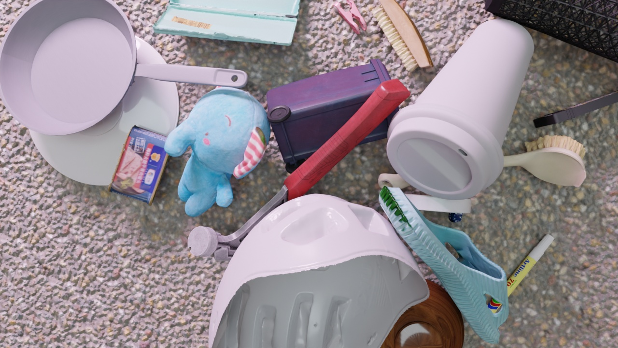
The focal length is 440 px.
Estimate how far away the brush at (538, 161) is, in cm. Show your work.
Edge pixels: (379, 176), (585, 172)
Physical size across the line of sight ≈ 27.1 cm
Apparent size = sqrt((585 - 379)^2 + (176 - 172)^2) = 206 px
Distance from the camera = focal length * physical size / apparent size = 440 * 27.1 / 206 = 57.9 cm
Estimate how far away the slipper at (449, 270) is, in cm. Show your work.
Edge pixels: (383, 187), (499, 337)
Physical size across the line of sight ≈ 22.6 cm
Apparent size = sqrt((499 - 383)^2 + (337 - 187)^2) = 190 px
Distance from the camera = focal length * physical size / apparent size = 440 * 22.6 / 190 = 52.3 cm
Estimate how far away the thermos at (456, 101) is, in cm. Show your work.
Edge pixels: (531, 37), (402, 177)
Physical size across the line of sight ≈ 23.0 cm
Apparent size = sqrt((531 - 402)^2 + (177 - 37)^2) = 190 px
Distance from the camera = focal length * physical size / apparent size = 440 * 23.0 / 190 = 53.3 cm
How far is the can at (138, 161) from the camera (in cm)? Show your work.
Edge pixels: (154, 132), (130, 197)
Physical size across the line of sight ≈ 9.6 cm
Apparent size = sqrt((154 - 130)^2 + (197 - 132)^2) = 69 px
Distance from the camera = focal length * physical size / apparent size = 440 * 9.6 / 69 = 61.2 cm
